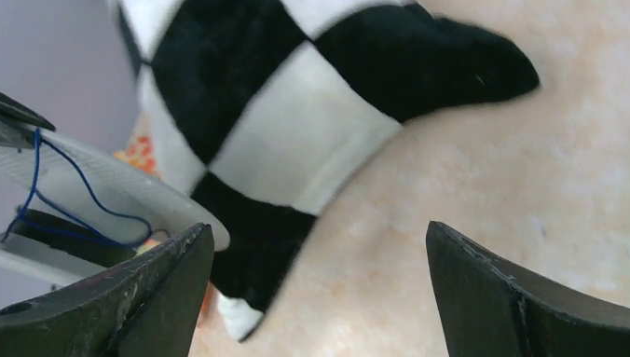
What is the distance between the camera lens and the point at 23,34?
67.9 cm

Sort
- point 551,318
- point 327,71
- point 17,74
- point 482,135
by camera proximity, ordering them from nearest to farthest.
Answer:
point 551,318, point 327,71, point 482,135, point 17,74

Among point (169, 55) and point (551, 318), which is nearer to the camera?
point (551, 318)

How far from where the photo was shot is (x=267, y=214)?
439 millimetres

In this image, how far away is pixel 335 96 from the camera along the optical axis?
0.35 m

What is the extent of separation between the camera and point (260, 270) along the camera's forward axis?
0.48 m

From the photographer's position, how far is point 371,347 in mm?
409

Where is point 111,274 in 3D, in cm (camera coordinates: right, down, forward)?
(-4.8, 2.3, 9.6)

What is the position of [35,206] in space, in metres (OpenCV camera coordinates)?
(-0.167, 0.017, 0.246)

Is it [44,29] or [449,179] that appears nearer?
[449,179]

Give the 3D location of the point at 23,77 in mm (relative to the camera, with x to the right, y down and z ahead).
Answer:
(-494, -171, 694)

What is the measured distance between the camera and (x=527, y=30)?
396 mm

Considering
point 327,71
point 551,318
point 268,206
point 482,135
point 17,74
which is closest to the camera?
point 551,318

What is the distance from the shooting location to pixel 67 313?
69 mm

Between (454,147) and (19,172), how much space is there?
0.36 meters

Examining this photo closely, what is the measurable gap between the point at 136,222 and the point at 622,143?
1.261 ft

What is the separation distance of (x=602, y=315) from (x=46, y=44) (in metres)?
0.86

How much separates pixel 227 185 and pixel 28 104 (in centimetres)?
53.2

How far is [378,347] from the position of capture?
1.326ft

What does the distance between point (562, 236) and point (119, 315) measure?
35.7 centimetres

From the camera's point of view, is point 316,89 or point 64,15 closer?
point 316,89

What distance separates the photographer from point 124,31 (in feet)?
1.67

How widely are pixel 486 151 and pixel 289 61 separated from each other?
0.688 feet
